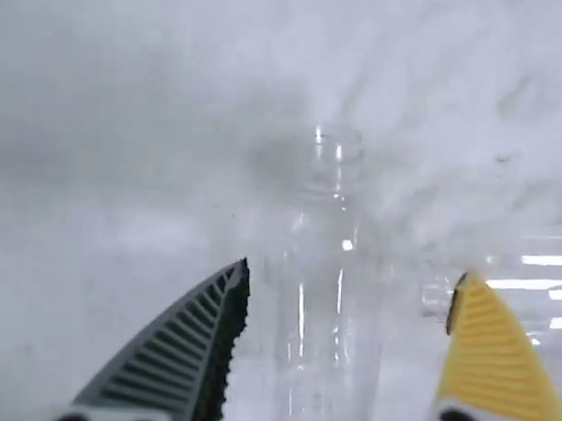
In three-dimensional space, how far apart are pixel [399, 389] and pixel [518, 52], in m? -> about 0.144 metres
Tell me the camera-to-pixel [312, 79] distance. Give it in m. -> about 0.129 metres
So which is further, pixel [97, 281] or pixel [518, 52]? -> pixel [97, 281]
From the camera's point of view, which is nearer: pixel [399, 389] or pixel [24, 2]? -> pixel [24, 2]
